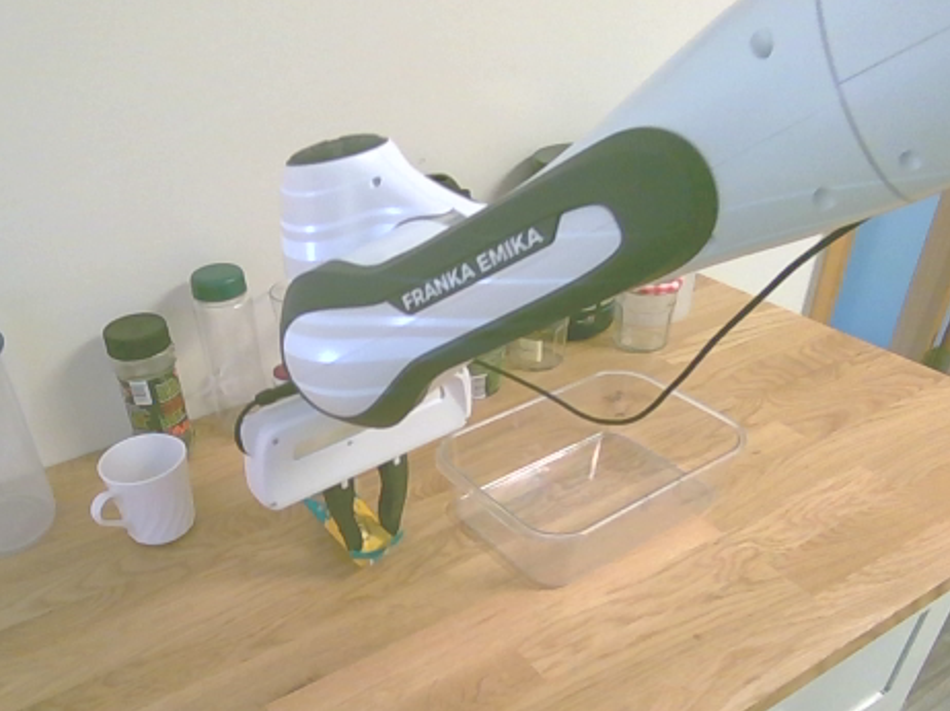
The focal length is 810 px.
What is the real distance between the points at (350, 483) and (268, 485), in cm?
8.1
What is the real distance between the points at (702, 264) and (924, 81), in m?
0.10
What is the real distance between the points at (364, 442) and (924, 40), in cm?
43.2
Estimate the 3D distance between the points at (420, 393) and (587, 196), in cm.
13.7
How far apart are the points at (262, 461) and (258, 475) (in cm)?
1.6
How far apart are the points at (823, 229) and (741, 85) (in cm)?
7.3
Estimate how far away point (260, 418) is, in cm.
58.7
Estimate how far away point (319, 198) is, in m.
0.50
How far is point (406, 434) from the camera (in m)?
0.66
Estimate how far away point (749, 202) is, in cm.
31.8
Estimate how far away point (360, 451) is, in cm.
63.8
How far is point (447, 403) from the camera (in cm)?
66.5
